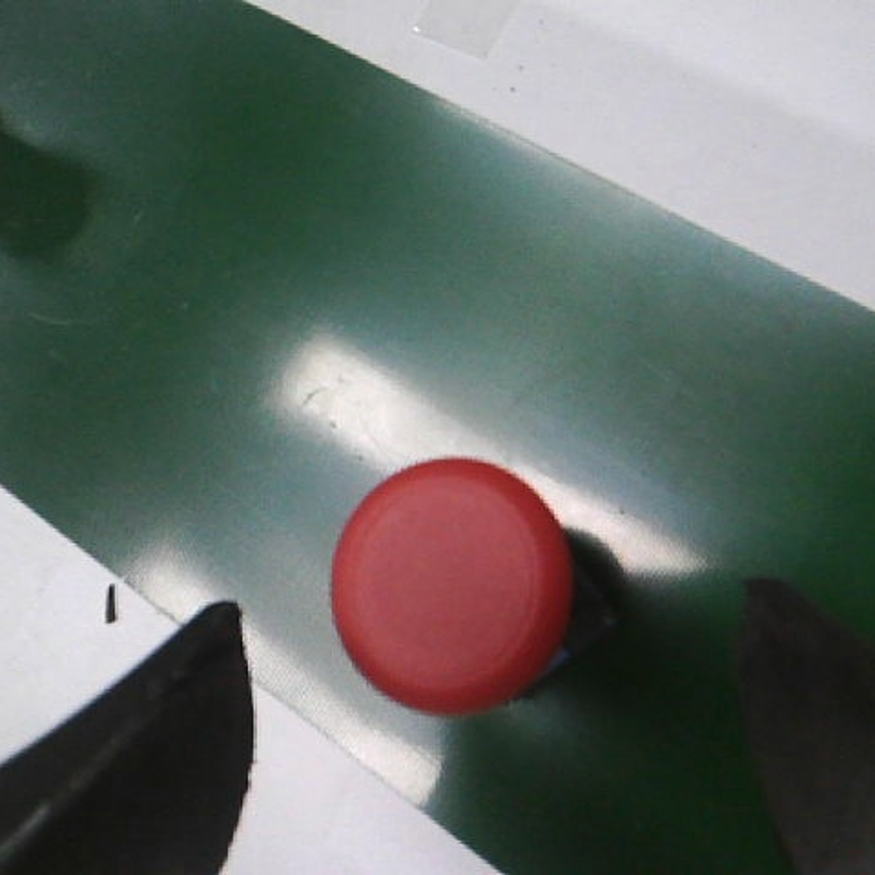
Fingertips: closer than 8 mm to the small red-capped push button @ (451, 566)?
no
